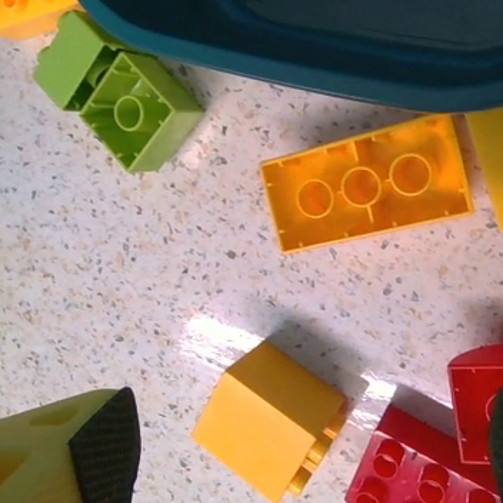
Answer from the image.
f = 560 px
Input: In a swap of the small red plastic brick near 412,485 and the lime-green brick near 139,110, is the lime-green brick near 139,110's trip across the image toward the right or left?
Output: Right.
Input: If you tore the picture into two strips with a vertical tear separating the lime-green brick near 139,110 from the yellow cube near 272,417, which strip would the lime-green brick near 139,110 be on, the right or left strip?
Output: Left.
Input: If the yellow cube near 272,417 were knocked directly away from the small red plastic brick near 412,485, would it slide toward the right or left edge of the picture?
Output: Left.
